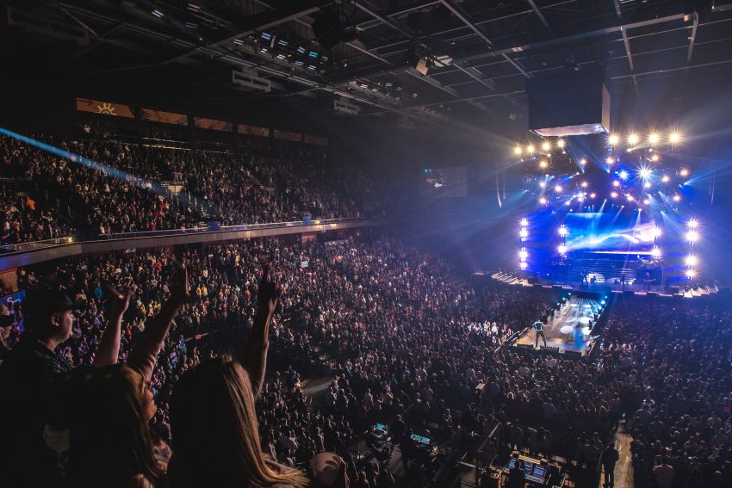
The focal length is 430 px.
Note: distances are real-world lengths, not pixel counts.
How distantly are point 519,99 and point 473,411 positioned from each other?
1693cm

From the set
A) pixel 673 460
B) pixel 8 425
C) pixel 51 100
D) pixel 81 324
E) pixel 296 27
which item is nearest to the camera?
pixel 8 425

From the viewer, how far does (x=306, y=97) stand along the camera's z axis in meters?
25.3

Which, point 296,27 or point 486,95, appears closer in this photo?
point 296,27

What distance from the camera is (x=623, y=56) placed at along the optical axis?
579 inches

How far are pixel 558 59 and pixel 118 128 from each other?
62.5 ft

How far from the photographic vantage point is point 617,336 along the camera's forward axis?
54.1 feet

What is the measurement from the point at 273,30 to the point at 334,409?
1192 centimetres

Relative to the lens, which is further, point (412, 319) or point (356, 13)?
point (412, 319)

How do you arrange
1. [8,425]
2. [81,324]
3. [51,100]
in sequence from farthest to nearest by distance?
[51,100]
[81,324]
[8,425]

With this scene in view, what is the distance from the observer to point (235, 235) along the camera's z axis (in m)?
21.8

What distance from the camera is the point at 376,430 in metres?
10.6

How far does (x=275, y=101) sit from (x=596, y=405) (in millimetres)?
22964

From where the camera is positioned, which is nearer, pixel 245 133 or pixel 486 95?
pixel 486 95

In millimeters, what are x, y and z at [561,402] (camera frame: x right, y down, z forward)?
(5083, 4133, 11062)

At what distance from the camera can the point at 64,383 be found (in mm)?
1563

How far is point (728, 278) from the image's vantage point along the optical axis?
2350 centimetres

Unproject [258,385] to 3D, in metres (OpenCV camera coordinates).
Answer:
(-0.47, 0.62, 1.87)

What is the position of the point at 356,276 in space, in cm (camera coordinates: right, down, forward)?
(-49, 184, 2408)

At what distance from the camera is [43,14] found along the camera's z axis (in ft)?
37.6

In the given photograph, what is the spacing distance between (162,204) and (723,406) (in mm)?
20574

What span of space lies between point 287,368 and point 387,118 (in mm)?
20836

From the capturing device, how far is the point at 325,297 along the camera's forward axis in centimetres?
2053
